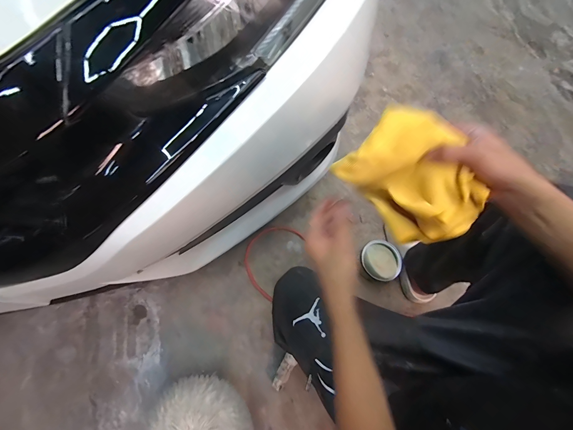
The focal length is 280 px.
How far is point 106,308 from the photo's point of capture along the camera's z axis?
0.754 metres

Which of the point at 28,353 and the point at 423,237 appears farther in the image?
the point at 28,353

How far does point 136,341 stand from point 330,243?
632 mm

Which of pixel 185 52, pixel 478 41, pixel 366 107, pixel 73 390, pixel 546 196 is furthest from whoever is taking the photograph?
pixel 478 41

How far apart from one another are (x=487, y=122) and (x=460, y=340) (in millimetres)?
961

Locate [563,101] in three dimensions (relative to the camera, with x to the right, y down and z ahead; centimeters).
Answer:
(108.5, -44.4, 110.3)

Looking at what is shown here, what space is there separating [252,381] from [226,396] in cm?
13.4

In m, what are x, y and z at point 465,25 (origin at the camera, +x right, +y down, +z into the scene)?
(0.758, -0.803, 1.195)

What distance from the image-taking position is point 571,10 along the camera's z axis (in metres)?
1.302

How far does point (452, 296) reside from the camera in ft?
2.649

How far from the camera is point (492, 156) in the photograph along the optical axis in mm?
331

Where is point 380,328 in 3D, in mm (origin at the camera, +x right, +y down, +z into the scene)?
(172, 206, 513)

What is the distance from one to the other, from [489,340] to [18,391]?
0.991m

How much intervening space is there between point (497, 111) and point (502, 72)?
0.195m

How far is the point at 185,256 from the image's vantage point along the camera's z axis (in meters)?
0.603

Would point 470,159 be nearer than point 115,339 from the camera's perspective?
Yes

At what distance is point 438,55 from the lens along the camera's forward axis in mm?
1146

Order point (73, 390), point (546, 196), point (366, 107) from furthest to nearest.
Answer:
point (366, 107)
point (73, 390)
point (546, 196)

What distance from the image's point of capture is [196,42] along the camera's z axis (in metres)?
0.367

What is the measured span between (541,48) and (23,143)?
179.0cm

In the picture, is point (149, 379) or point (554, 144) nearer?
point (149, 379)

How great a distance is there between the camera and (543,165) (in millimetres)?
1087

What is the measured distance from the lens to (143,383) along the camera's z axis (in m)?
0.701
